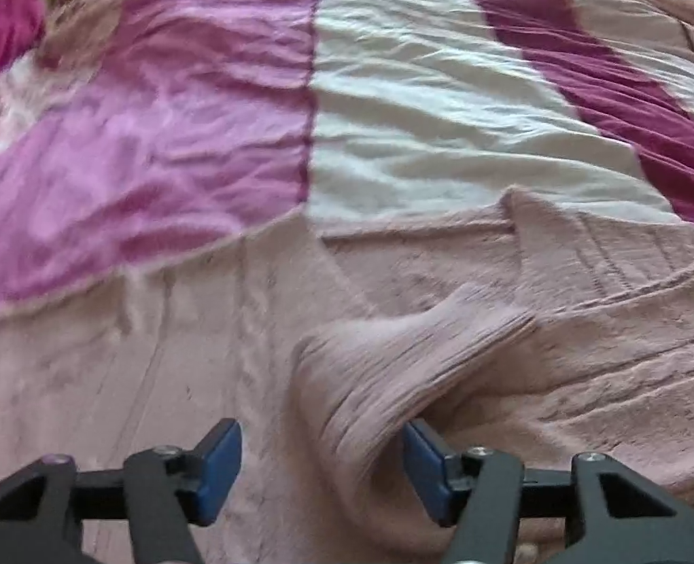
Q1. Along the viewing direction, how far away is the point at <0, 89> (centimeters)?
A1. 79.9 cm

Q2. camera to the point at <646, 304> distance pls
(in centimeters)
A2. 25.7 cm

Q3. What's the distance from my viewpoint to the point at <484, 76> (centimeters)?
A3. 56.9 cm

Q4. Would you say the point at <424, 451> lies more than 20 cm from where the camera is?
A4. no

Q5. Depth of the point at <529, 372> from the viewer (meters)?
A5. 0.226 m

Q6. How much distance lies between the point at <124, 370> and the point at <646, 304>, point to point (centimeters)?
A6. 30.1 cm

